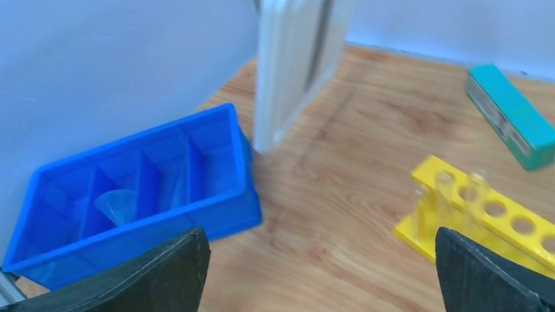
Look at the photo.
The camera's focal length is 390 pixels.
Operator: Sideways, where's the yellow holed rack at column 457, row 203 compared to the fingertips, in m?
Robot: 0.149 m right, roughly.
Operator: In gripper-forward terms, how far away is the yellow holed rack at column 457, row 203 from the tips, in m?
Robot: 0.174 m.
